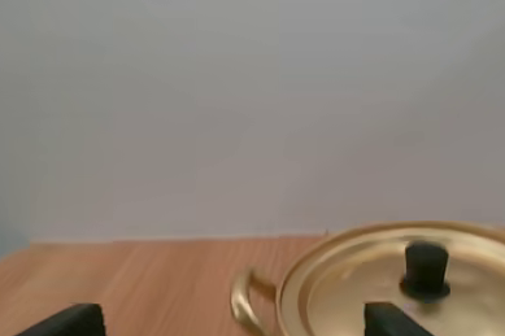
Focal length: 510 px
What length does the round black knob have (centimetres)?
3.1 cm

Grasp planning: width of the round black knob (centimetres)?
2.0 cm

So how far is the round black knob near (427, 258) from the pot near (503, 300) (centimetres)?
4.4 cm

